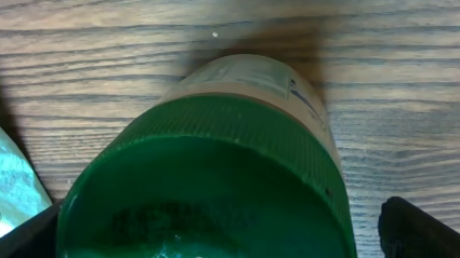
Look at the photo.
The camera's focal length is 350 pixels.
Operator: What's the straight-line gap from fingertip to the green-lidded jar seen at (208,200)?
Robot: Something like 3.2 centimeters.
